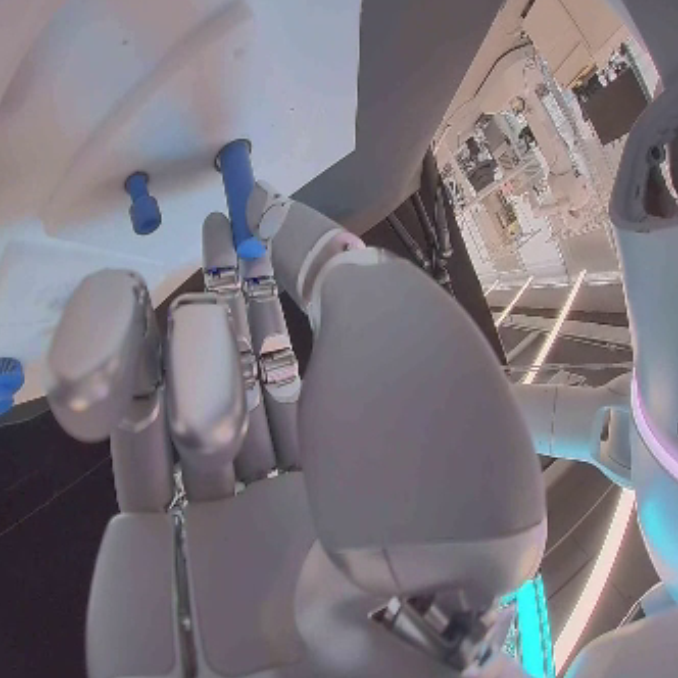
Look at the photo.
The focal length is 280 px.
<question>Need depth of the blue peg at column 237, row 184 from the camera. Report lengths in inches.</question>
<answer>4.5</answer>
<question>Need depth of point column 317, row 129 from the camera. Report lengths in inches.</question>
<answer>6.1</answer>
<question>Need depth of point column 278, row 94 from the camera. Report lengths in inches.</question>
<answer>4.3</answer>
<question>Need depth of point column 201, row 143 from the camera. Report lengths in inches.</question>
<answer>4.0</answer>
